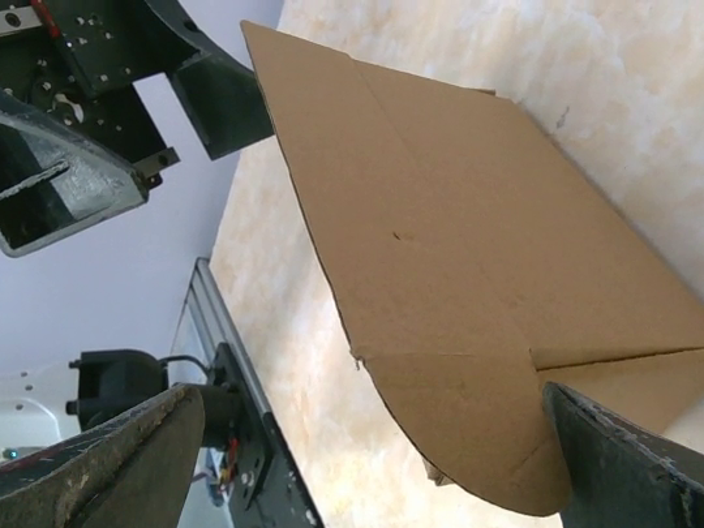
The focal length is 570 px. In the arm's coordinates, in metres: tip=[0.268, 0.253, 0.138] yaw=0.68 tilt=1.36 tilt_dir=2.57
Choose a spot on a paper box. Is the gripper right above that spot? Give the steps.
Paper box: pixel (506, 292)
Spot straight below the gripper: (642, 429)
Offset right in the picture ≈ 0.023 m (as if seen from straight overhead; perspective puts the point's pixel left of the landing spot)
Offset up in the picture ≈ 0.028 m
Picture right, in the arm's axes = (cos(yaw), sin(yaw)) = (cos(0.68), sin(0.68)) = (0.778, 0.629)
Picture up, in the arm's axes = (-sin(yaw), cos(yaw)) = (-0.629, 0.778)
Move = offset right × picture right + offset up × picture up = 0.023 × (0.778, 0.629) + 0.028 × (-0.629, 0.778) = (0.000, 0.036) m
Target = tip + move = (0.268, 0.253) + (0.000, 0.036) = (0.268, 0.289) m
Length of the move = √(0.000² + 0.036²) = 0.036 m
Lined up (within 0.02 m)? 0.036 ≥ 0.02, so no
